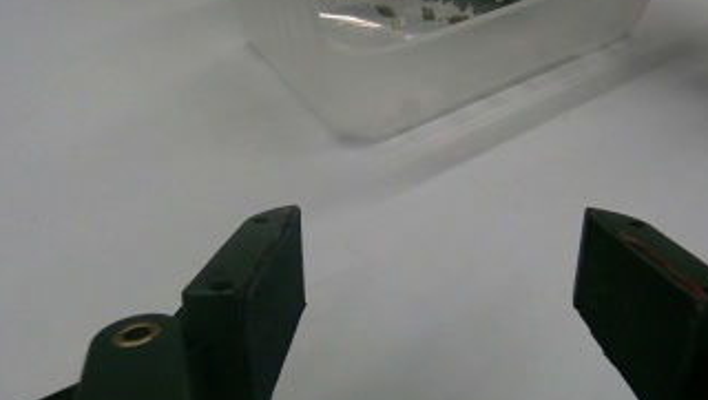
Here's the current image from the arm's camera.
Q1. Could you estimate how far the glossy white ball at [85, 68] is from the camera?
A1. I can't find the glossy white ball in this picture.

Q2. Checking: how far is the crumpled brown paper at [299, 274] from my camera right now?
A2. This image doesn't seem to have a crumpled brown paper in it.

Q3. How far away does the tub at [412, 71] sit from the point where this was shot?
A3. Roughly 20.2cm from the viewpoint.

